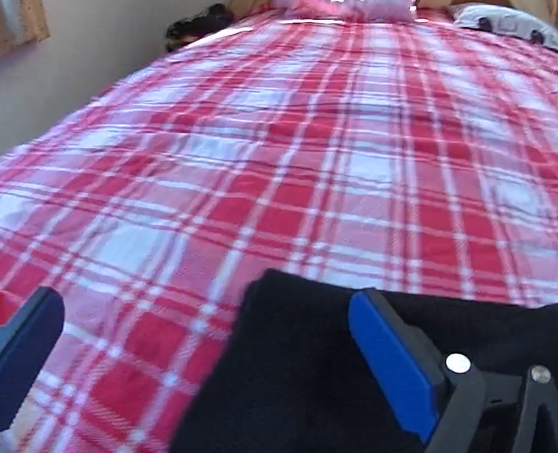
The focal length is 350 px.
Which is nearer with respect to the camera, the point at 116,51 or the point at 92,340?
the point at 92,340

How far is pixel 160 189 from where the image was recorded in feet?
0.987

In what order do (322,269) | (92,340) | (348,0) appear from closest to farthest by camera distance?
(92,340)
(322,269)
(348,0)

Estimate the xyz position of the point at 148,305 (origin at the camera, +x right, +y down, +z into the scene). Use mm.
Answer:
(-82, 53, 209)

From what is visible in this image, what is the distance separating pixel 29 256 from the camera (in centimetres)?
23.4

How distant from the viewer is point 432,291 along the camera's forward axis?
0.214 meters

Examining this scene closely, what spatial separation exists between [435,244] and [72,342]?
0.264 m

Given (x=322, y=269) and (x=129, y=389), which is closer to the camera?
(x=129, y=389)

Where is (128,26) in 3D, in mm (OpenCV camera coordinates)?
(-769, -1078, 1508)

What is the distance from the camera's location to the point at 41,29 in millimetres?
936

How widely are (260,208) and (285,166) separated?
2.79 inches

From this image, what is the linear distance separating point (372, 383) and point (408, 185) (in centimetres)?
20.2

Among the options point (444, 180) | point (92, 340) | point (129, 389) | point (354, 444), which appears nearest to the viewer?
point (354, 444)

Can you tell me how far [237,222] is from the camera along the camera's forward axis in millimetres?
269

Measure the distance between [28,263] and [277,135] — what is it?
28.8 cm

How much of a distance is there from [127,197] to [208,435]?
0.228 metres

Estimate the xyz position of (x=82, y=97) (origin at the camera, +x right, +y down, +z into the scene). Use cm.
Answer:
(-88.7, -59.3, 132.8)

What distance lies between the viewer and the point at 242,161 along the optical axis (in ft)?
1.120

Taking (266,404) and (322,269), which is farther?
(322,269)

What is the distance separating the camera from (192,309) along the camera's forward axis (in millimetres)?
209

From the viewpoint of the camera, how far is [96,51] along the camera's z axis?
1338 mm

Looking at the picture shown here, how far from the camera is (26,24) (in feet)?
2.629

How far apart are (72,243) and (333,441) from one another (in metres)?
0.240
